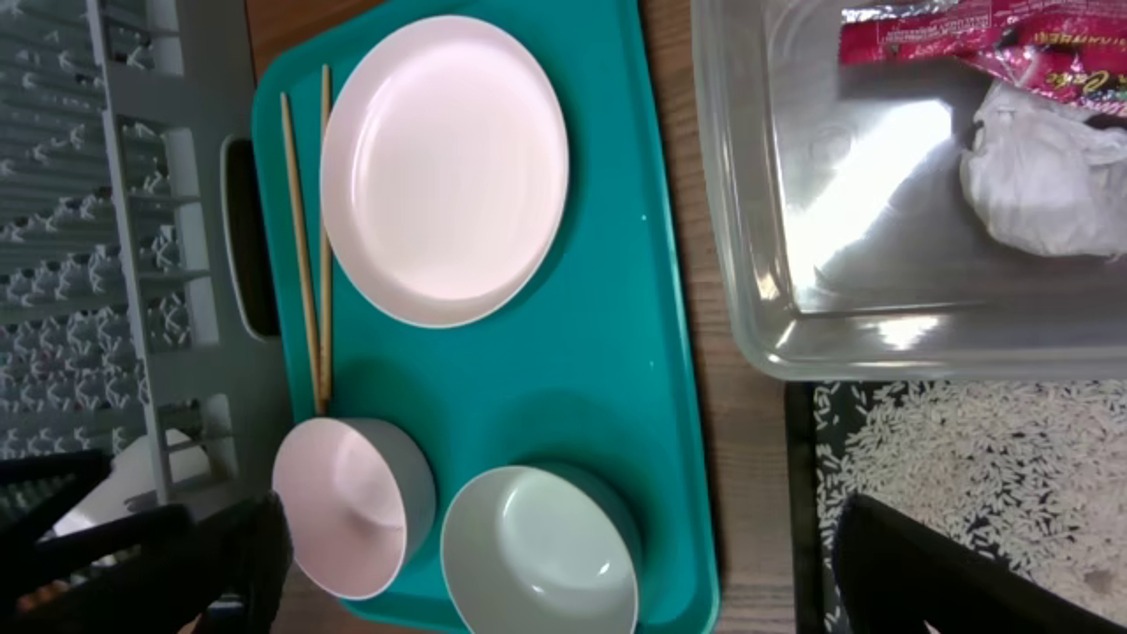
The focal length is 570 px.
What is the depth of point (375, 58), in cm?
35.7
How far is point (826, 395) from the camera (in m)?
0.275
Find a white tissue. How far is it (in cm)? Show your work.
Pixel: (1043, 164)
Edges: (1044, 99), (1044, 254)
Size in the image = 254 - 99 = 155 px
Real size: about 5.7 cm
Distance from the camera = focal length * real size / size in the image = 570 * 5.7 / 155 = 21.0 cm
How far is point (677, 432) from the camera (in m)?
0.313
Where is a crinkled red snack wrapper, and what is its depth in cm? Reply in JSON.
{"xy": [1046, 44], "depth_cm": 20.5}
